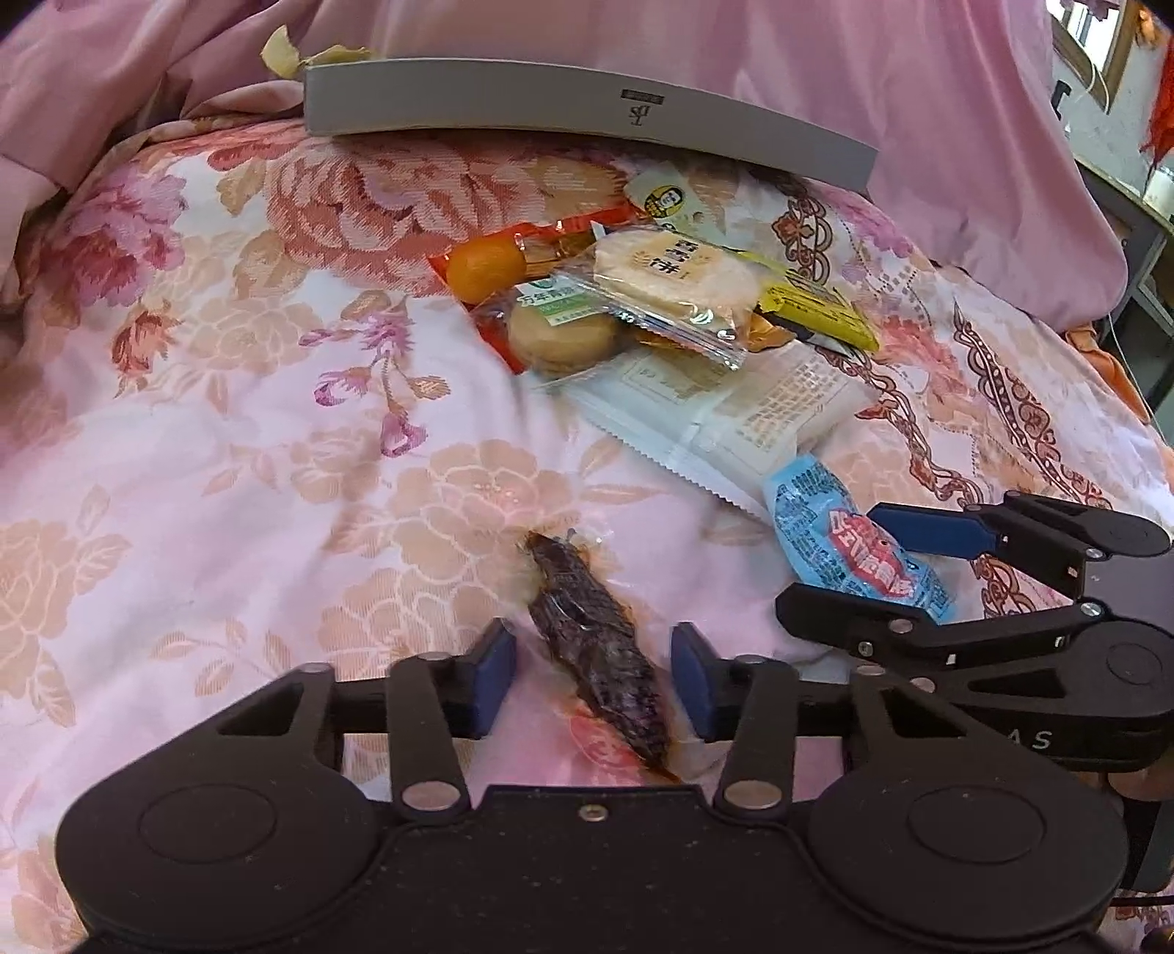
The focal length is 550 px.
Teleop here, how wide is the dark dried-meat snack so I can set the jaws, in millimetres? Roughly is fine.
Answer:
21 mm
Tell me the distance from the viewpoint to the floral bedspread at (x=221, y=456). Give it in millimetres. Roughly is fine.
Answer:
163 mm
